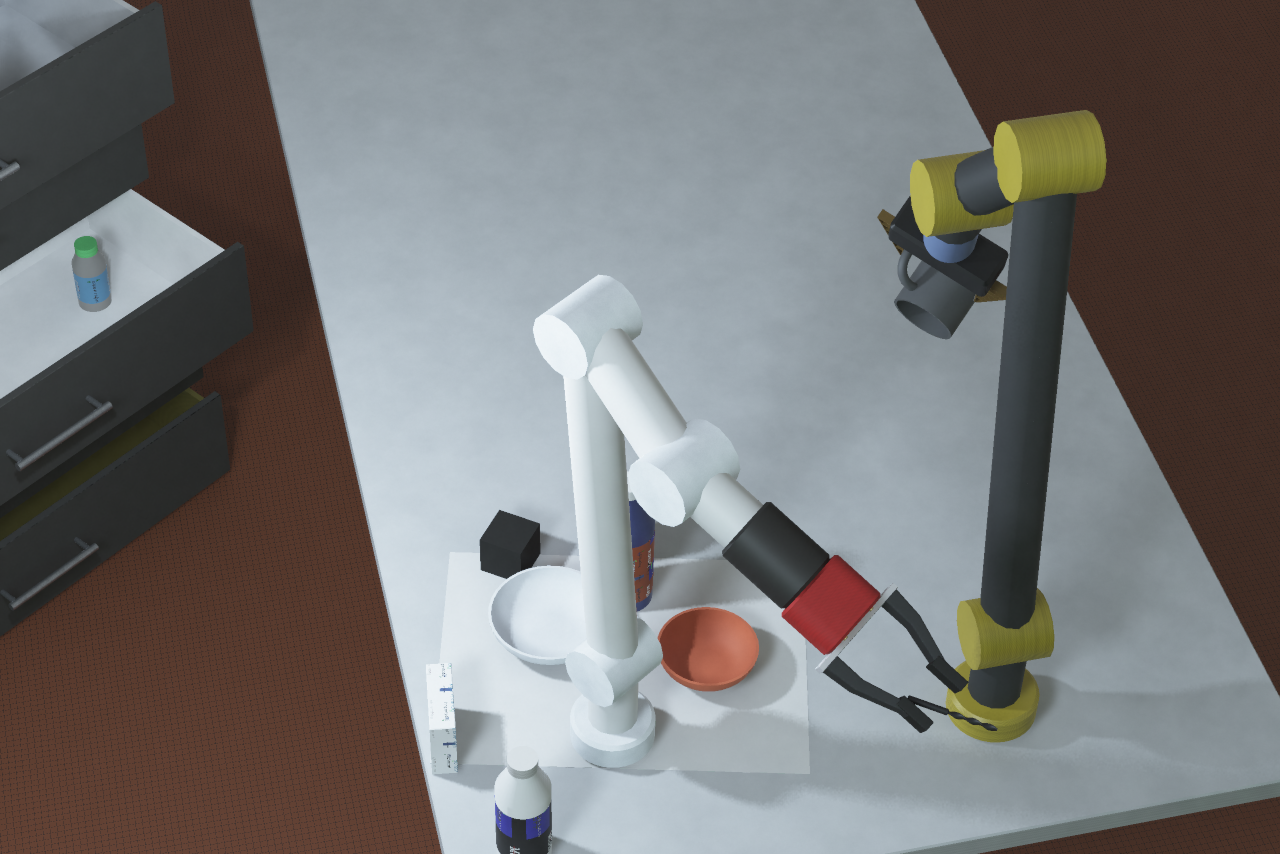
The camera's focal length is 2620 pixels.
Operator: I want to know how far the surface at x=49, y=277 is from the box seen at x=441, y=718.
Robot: 4.1 feet
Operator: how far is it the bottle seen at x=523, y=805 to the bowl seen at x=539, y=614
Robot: 1.1 feet
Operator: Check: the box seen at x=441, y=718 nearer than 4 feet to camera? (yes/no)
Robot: no
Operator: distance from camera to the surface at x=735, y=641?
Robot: 9.1 feet
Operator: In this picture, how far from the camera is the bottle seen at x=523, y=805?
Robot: 8.2 feet
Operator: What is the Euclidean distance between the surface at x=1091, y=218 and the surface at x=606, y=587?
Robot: 6.4 feet
